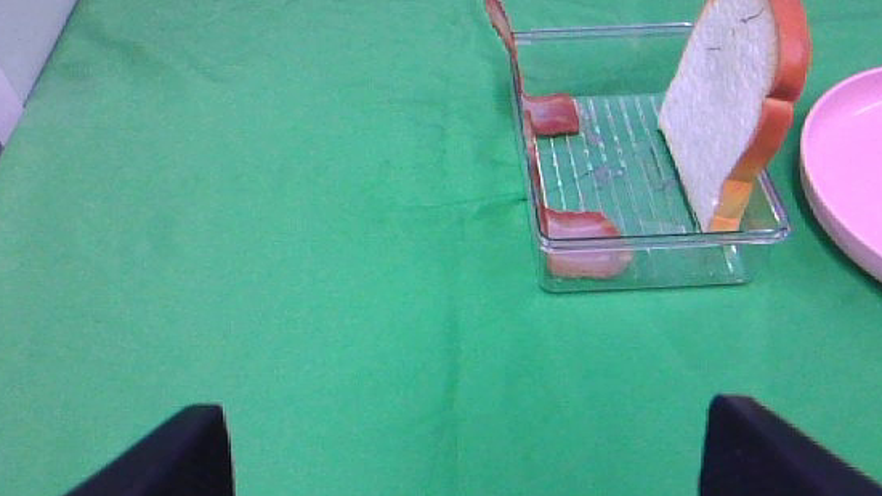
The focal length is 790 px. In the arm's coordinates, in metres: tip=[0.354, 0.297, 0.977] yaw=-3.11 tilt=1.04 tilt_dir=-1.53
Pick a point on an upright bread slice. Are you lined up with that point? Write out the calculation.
Upright bread slice: at (736, 73)
Spot straight below the gripper: below the picture
Offset right in the picture ≈ 0.147 m
Offset up in the picture ≈ 0.286 m
Picture right, in the arm's axes = (cos(yaw), sin(yaw)) = (cos(-3.11), sin(-3.11)) = (-1.000, -0.032)
Picture up, in the arm's axes = (-sin(yaw), cos(yaw)) = (0.032, -1.000)
Move = offset right × picture right + offset up × picture up = 0.147 × (-1.000, -0.032) + 0.286 × (0.032, -1.000) = (-0.138, -0.291) m
Goal = tip + move = (0.354, 0.297) + (-0.138, -0.291) = (0.216, 0.006) m
Length of the move = √((-0.138)² + (-0.291)²) = 0.322 m
Lined up (within 0.02 m)? 0.322 ≥ 0.02, so no
